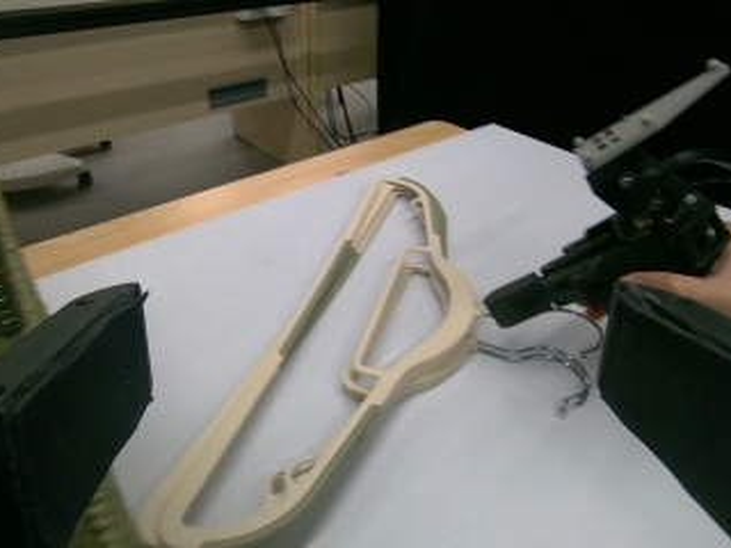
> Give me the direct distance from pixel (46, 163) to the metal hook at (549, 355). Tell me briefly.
~184.8 centimeters
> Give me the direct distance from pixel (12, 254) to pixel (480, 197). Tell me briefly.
~44.5 centimeters
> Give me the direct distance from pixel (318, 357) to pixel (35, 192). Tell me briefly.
~180.2 centimeters
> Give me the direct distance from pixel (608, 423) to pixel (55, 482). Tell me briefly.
~32.8 centimeters
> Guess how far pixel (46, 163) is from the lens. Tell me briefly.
Roughly 164.7 centimeters.
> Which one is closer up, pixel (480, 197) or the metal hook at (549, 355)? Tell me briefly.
The metal hook at (549, 355) is closer.
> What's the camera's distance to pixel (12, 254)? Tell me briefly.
I'd say 22.9 centimeters.
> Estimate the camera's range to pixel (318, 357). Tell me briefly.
It's roughly 35.0 centimeters from the lens.
